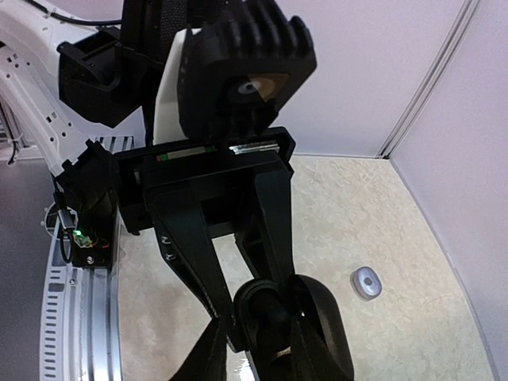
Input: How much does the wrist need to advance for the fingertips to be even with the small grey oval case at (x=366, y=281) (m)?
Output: 0.26m
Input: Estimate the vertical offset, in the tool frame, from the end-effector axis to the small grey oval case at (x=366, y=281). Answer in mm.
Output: 240mm down
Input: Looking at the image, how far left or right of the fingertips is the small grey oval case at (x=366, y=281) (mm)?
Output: 196mm to the right
